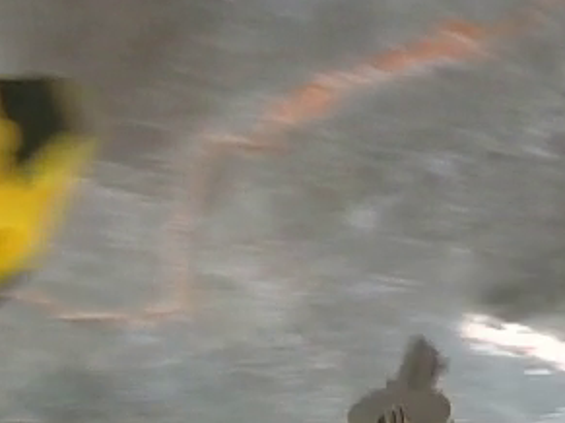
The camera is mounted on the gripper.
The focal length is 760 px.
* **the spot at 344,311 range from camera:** 15.1 cm.
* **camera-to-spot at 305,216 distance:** 15.4 cm.
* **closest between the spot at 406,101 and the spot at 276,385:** The spot at 406,101.
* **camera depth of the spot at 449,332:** 13.3 cm.
